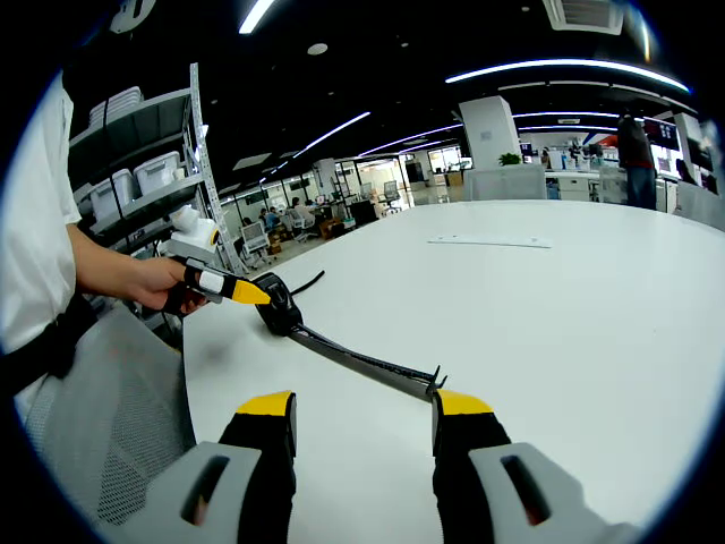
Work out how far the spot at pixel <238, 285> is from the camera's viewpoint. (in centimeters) about 28.2 cm
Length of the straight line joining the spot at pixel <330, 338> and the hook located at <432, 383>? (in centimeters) about 15.9 cm
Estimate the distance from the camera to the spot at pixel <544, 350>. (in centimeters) about 17.1 cm
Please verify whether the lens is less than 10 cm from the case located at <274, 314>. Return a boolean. false
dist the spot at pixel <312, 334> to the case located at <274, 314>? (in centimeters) about 6.4 cm
